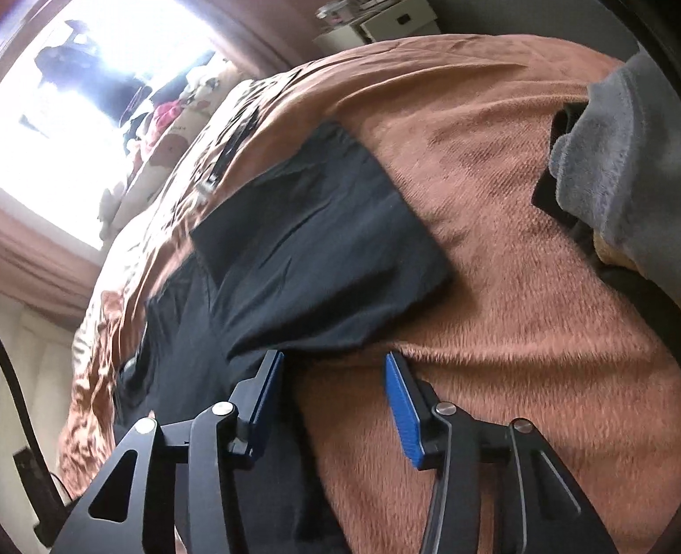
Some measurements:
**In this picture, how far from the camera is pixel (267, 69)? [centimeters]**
98.3 centimeters

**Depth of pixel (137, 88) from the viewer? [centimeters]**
106.1 centimeters

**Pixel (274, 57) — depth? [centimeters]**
94.4 centimeters

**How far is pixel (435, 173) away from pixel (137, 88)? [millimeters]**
1939 millimeters

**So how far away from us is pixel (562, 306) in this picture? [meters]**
0.087 meters

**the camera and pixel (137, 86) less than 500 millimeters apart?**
no

